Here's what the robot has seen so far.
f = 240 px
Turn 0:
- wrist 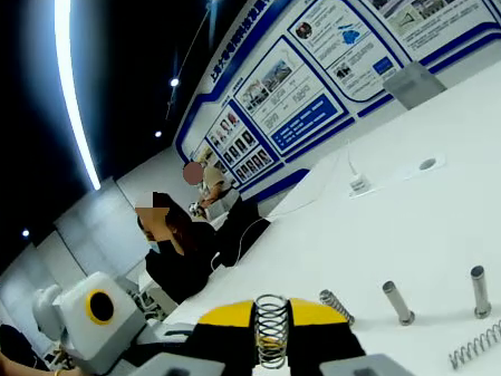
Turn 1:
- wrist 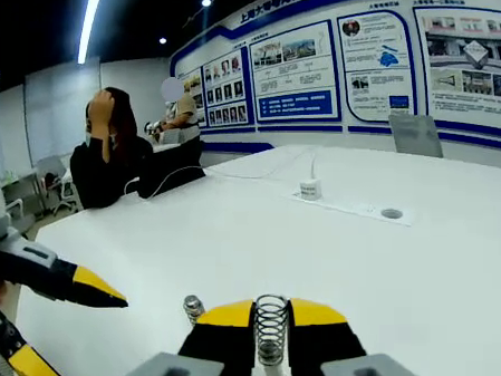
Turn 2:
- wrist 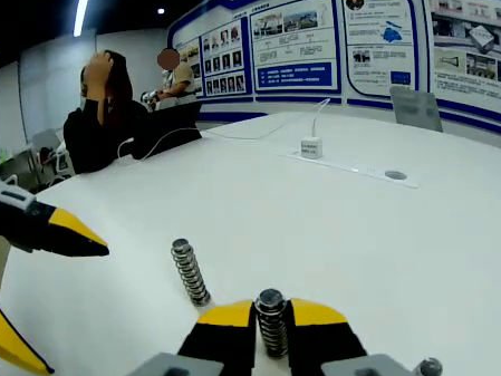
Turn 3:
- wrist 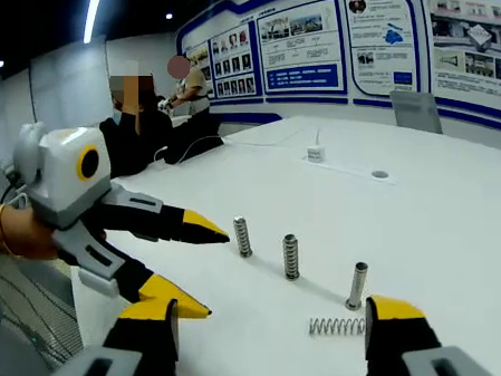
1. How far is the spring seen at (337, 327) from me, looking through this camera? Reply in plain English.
Roughly 0.18 m from the viewpoint.
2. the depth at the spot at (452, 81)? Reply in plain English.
Around 1.23 m.
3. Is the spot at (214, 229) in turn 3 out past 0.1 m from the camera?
yes
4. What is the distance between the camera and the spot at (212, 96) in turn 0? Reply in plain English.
It's 3.26 m away.
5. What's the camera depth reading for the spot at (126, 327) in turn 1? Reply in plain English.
It's 0.19 m away.
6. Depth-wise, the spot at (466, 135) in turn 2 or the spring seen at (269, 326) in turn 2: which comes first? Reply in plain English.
It's the spring seen at (269, 326) in turn 2.
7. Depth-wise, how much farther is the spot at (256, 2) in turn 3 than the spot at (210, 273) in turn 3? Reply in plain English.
The gap is 2.06 m.
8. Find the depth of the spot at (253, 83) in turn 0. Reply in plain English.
The camera is 2.66 m from the spot at (253, 83) in turn 0.
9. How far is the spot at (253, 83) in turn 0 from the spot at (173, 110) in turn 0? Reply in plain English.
2.13 m
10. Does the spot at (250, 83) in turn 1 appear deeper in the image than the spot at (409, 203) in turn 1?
yes
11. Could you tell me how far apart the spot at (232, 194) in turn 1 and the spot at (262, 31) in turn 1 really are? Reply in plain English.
2.65 m or so.
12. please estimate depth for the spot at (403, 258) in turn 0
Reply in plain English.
Maybe 0.24 m.
